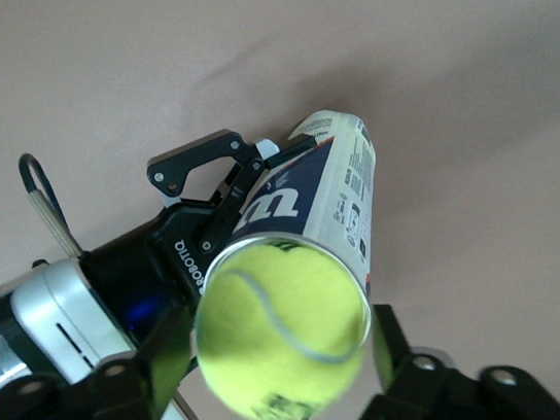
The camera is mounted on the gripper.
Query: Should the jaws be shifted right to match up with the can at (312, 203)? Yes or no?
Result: Yes.
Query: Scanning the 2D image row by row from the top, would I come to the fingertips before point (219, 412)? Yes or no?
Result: Yes.
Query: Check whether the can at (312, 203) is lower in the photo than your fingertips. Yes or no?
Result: No.
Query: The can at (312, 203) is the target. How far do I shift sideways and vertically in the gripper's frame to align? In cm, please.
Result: 1.3 centimeters right and 4.4 centimeters up.
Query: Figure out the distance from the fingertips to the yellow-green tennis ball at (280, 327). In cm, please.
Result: 2.3 centimeters.
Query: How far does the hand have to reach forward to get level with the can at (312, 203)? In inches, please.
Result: 1.0 inches.
